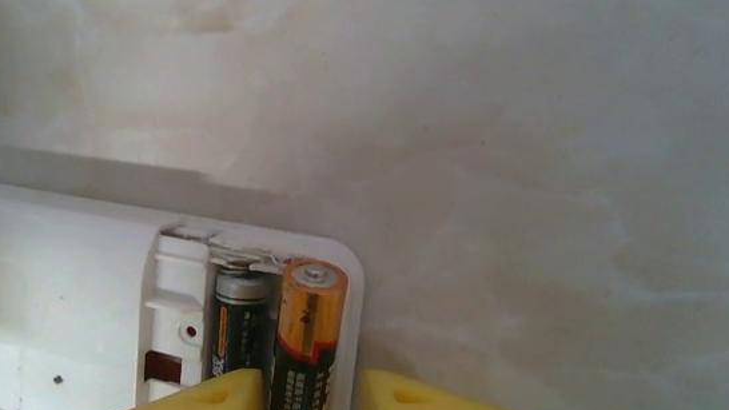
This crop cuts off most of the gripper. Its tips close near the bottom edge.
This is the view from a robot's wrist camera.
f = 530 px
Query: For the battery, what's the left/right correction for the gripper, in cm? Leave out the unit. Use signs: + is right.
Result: -0.1
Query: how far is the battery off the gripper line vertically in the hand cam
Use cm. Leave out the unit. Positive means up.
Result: 1.0
